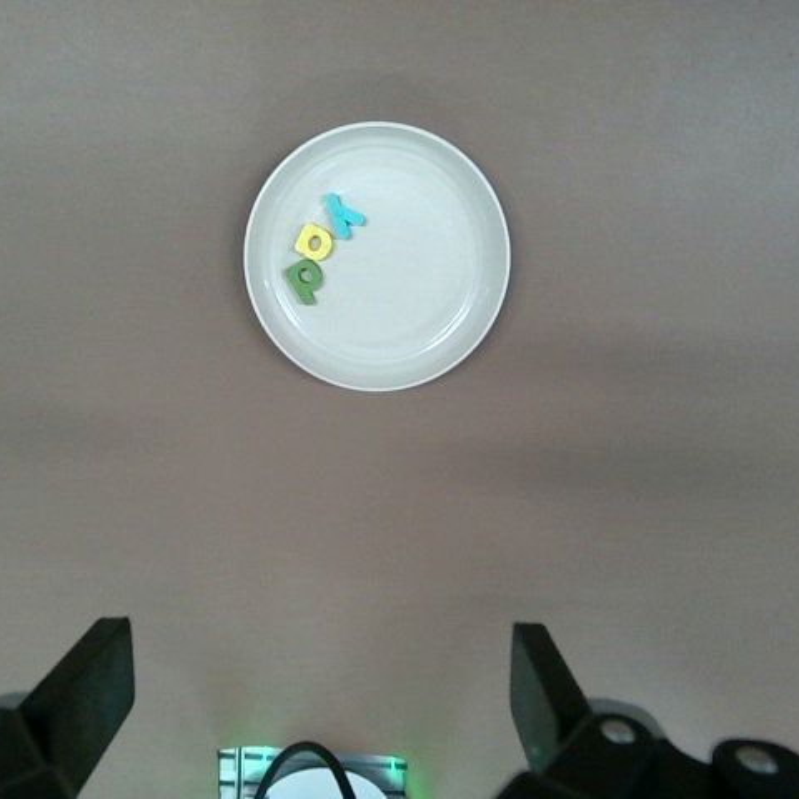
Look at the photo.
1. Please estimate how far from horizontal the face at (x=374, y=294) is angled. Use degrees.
1 deg
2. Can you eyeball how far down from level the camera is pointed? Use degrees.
71 deg
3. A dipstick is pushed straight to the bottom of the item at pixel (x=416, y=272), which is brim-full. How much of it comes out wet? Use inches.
0.8 inches
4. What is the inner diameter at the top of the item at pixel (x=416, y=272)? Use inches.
7.4 inches
